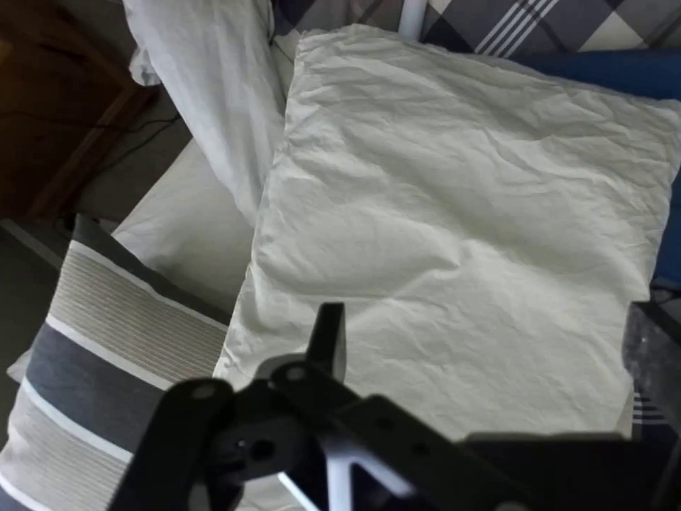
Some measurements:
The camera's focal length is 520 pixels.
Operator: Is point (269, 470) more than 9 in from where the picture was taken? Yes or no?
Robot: No.
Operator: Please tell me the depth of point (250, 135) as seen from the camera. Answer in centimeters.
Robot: That's 62.5 cm.
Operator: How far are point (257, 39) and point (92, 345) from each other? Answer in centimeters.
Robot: Estimated: 39.9 cm.
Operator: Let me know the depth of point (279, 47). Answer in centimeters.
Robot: Its depth is about 67.4 cm.
